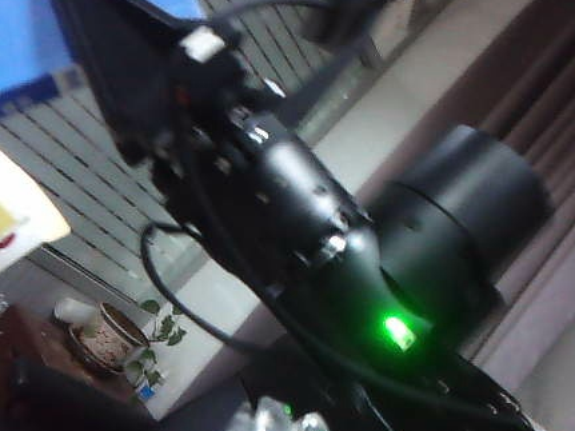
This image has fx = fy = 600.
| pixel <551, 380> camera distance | 4 feet |
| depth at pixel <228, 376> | 5 feet |
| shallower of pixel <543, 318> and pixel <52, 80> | pixel <52, 80> |
